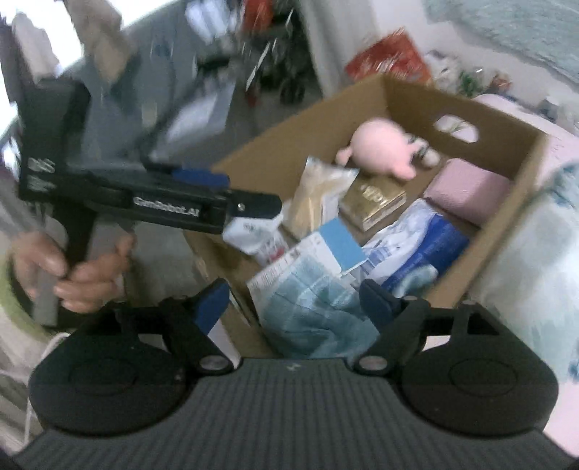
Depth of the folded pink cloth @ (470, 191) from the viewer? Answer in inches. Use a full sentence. The estimated depth of the folded pink cloth @ (470, 191) from the camera is 11.7 in.
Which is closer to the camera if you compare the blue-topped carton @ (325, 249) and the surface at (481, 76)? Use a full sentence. Out of the blue-topped carton @ (325, 249) and the surface at (481, 76), closest to the camera is the blue-topped carton @ (325, 249).
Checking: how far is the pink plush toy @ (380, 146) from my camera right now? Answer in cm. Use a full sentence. The estimated depth of the pink plush toy @ (380, 146) from the camera is 36.1 cm.
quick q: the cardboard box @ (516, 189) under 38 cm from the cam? Yes
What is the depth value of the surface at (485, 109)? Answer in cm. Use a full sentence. In this image, the depth of the surface at (485, 109) is roughly 27.0 cm.
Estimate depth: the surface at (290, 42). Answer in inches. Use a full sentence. Relative to the camera, the surface at (290, 42) sits at a depth of 64.4 in.
